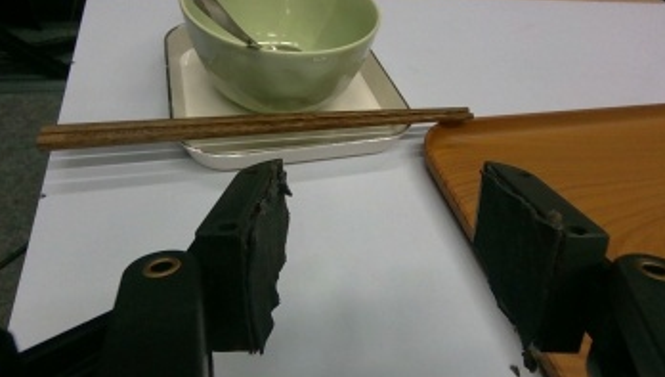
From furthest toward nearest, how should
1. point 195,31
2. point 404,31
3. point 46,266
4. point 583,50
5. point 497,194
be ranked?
1. point 583,50
2. point 404,31
3. point 195,31
4. point 46,266
5. point 497,194

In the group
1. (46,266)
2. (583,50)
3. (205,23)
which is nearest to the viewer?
(46,266)

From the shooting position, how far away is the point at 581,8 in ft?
1.635

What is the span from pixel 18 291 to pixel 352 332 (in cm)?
14.3

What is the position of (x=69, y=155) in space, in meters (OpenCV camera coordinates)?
(-0.145, -0.018, 0.231)

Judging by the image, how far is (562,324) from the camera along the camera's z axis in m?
0.076

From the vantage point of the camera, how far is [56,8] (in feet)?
4.124

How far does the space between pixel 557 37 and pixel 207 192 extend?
40.2 cm

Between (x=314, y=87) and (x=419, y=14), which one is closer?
(x=314, y=87)

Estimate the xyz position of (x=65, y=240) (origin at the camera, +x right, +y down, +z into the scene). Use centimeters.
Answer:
(-12.5, 2.4, 19.6)

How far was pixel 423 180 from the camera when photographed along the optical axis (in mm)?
256

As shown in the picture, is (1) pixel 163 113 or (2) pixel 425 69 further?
(2) pixel 425 69

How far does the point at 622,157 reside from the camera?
0.967ft

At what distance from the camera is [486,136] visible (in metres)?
0.289

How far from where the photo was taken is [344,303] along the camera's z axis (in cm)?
19.3

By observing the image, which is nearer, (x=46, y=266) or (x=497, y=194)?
(x=497, y=194)

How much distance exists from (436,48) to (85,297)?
32.8 centimetres

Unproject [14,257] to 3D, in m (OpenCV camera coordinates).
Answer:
(-0.627, 0.136, 0.828)

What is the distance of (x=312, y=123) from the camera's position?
24.2 cm

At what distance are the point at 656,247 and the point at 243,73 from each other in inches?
10.20

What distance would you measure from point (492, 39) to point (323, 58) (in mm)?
258

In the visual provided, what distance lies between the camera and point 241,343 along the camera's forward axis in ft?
0.258
